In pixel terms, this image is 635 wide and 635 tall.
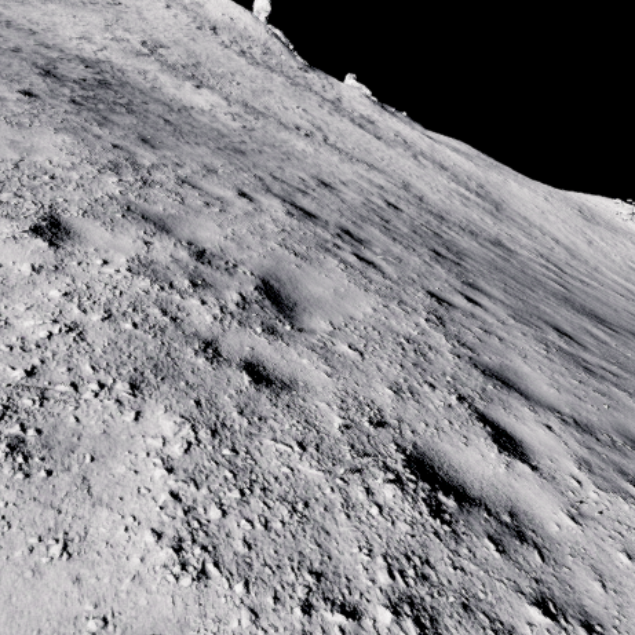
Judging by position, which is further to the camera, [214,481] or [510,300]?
[510,300]

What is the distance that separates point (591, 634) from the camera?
80.0 inches

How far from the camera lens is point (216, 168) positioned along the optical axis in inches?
347

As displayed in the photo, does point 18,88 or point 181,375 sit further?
point 18,88

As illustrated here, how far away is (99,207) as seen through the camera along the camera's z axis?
4.68 meters

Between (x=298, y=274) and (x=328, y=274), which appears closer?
(x=298, y=274)

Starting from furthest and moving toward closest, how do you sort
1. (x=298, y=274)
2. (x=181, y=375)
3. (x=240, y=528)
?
(x=298, y=274) > (x=181, y=375) > (x=240, y=528)

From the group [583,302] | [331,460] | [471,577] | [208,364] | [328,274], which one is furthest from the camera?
[583,302]

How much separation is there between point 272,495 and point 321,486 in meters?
0.30

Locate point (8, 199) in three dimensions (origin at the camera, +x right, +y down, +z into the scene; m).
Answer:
(-2.73, -1.03, 4.12)

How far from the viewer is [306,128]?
25.5 metres

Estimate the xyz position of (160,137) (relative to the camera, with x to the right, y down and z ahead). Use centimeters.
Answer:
(-316, -359, 941)

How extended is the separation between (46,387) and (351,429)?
176cm

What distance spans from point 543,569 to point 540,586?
137mm

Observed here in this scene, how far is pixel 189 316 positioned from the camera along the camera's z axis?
3406 millimetres

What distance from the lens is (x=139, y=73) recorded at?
63.9 feet

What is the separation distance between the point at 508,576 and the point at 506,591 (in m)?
0.11

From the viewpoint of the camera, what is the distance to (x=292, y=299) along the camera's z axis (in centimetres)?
438

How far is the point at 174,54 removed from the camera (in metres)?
28.5

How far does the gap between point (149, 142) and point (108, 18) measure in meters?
27.7

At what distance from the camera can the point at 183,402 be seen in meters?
2.53

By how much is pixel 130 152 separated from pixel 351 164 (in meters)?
15.4

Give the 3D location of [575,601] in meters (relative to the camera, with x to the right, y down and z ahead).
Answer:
(1.38, 1.53, 2.19)
